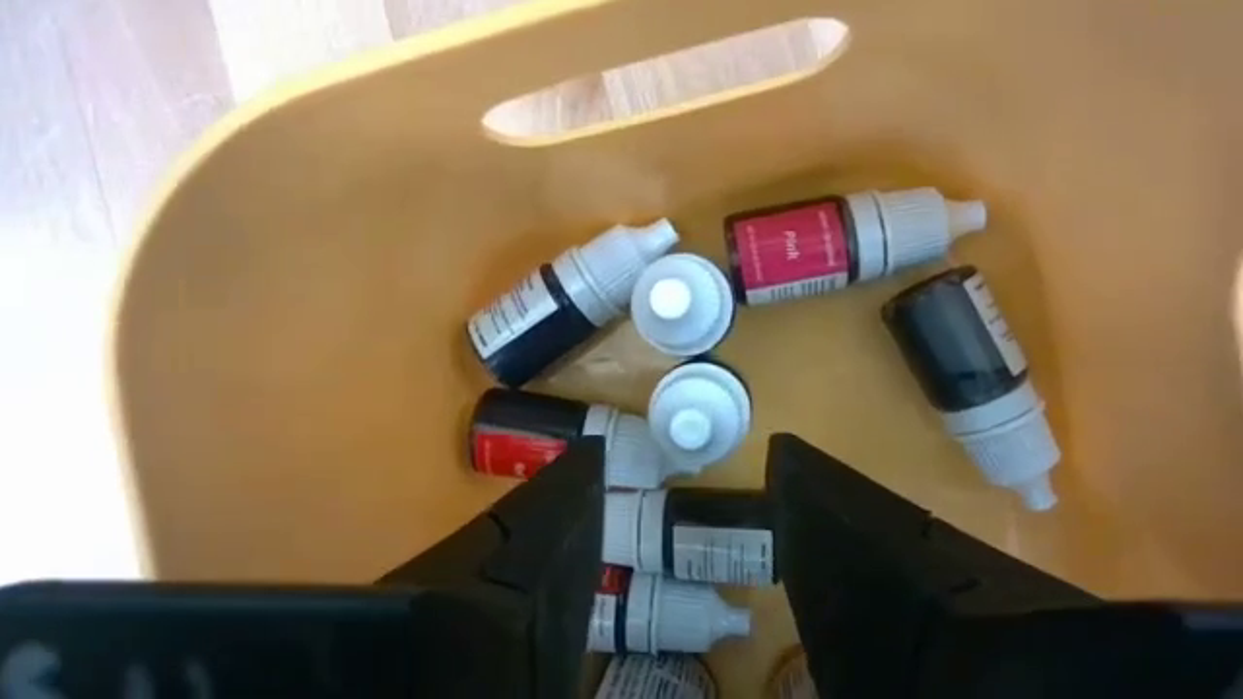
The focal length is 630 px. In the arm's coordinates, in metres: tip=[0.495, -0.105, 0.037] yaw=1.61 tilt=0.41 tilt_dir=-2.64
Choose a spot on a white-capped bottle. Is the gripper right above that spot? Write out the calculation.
White-capped bottle: at (680, 538)
Where the gripper would land: (685, 465)
Error right in the picture: about -0.003 m
Error up in the picture: about -0.016 m
Picture right, in the arm's axes = (cos(yaw), sin(yaw)) = (cos(1.61), sin(1.61)) = (-0.039, 0.999)
Picture up, in the arm's axes = (-sin(yaw), cos(yaw)) = (-0.999, -0.039)
Move = error right * picture right + error up * picture up = -0.003 * (-0.039, 0.999) + (-0.016) * (-0.999, -0.039) = (0.016, -0.002) m
Target = tip + move = (0.495, -0.105) + (0.016, -0.002) = (0.511, -0.107) m
Distance to move = sqrt(0.016^2 + (-0.002)^2) = 0.016 m
Lined up (within 0.02 m)? 0.016 < 0.02, so yes
